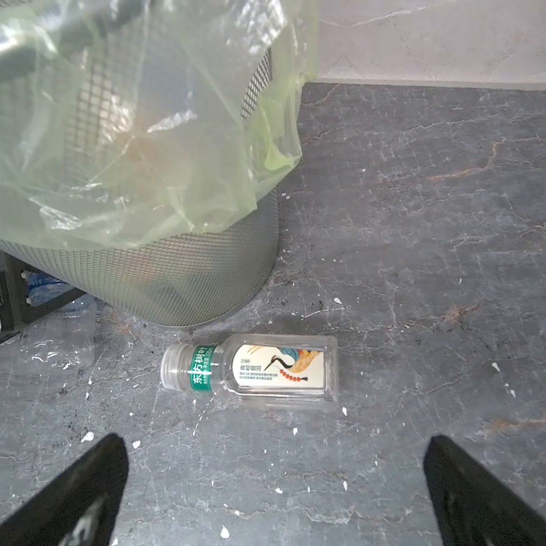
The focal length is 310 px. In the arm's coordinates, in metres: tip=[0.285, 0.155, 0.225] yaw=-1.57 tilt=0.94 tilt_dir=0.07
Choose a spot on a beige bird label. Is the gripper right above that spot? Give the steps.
Beige bird label: at (266, 371)
Where the gripper would land: (297, 441)
Error right in the image ≈ -0.022 m
Error up in the image ≈ 0.050 m
Image right, in the arm's axes = (cos(yaw), sin(yaw)) = (cos(-1.57), sin(-1.57)) = (0.001, -1.000)
Image up, in the arm's axes = (-sin(yaw), cos(yaw)) = (1.000, 0.001)
Move = error right × image right + error up × image up = -0.022 × (0.001, -1.000) + 0.050 × (1.000, 0.001) = (0.050, 0.022) m
Target = tip + move = (0.285, 0.155) + (0.050, 0.022) = (0.335, 0.177) m
Distance to move = √(0.050² + 0.022²) = 0.055 m
Lined up (within 0.02 m)? 0.055 ≥ 0.02, so no
